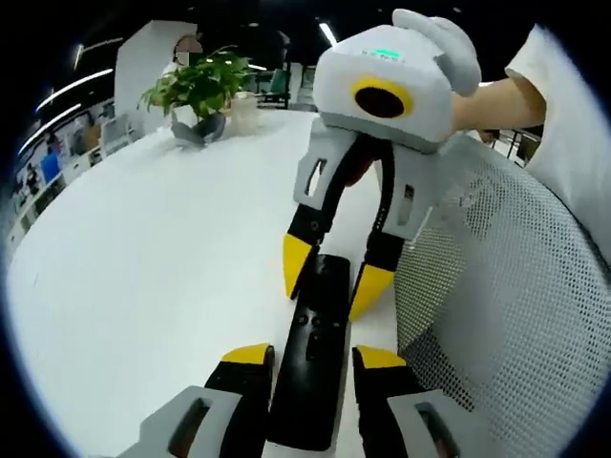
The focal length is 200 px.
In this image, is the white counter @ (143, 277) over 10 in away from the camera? no
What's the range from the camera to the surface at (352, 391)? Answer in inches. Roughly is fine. 4 in
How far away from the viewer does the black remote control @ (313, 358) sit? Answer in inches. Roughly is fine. 4 in
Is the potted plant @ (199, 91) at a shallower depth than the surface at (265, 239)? no
